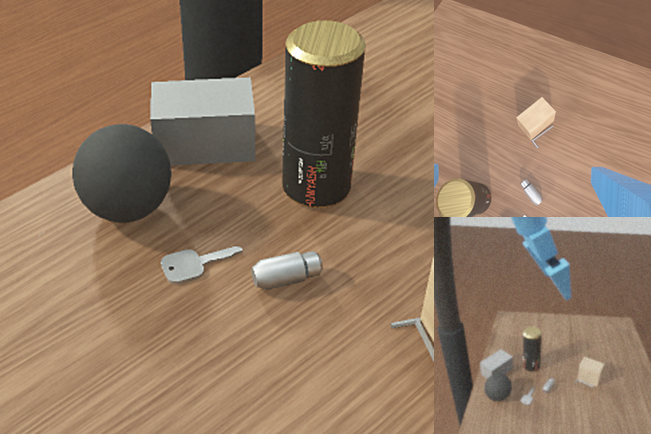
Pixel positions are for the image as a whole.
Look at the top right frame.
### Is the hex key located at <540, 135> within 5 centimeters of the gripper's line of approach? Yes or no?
No

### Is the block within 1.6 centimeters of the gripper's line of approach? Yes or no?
No

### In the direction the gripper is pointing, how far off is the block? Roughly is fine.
28 centimeters

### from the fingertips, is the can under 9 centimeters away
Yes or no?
No

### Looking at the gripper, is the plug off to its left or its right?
Right

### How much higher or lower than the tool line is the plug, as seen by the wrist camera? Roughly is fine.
Down: 14 centimeters

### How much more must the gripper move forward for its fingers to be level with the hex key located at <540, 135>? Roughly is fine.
32 centimeters

